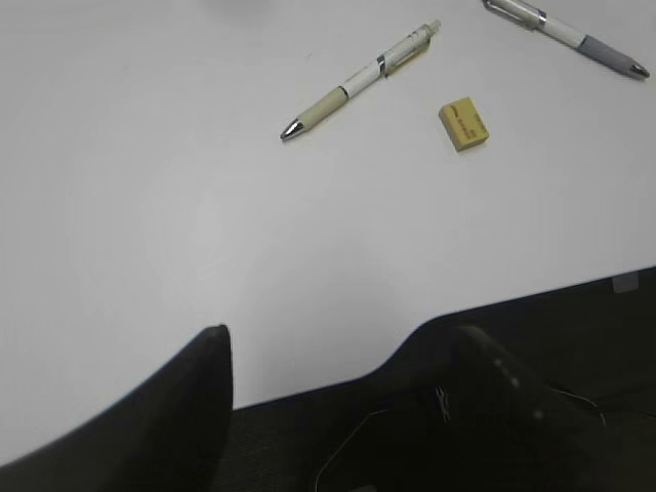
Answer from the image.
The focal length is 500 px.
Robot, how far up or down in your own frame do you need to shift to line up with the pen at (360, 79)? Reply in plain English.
Estimate: 1.8 in up.
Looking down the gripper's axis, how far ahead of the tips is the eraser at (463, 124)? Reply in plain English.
Close to 9.6 in.
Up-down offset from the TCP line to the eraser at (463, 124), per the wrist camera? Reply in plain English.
0.7 in up in the tool frame.
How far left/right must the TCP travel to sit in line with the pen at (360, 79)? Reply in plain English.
It's 0.7 in right.
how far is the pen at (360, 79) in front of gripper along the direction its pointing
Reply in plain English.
10.3 in from the fingertips.
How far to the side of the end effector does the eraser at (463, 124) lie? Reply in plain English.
Maybe 3.4 in right.
